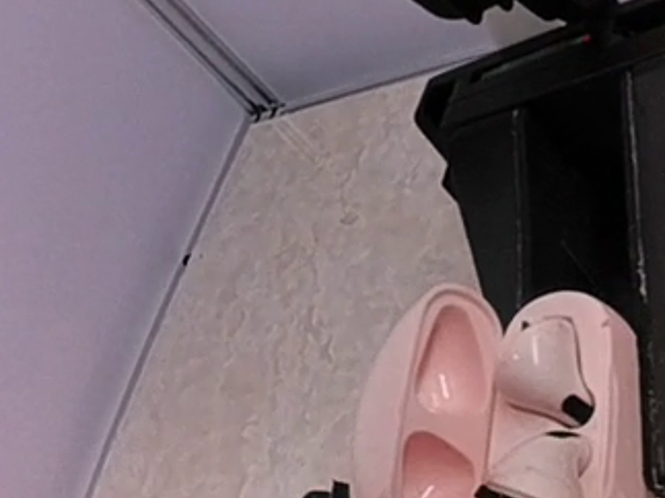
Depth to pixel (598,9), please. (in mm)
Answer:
Pixel (598,9) sits about 147 mm away.
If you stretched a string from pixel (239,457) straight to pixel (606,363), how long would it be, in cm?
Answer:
Close to 54.3 cm.
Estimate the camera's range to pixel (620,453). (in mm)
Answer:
103 mm or so.
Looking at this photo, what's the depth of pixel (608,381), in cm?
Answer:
About 10.5 cm from the camera.
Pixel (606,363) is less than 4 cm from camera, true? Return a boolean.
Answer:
false
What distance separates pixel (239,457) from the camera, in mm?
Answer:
The camera is 609 mm from pixel (239,457).
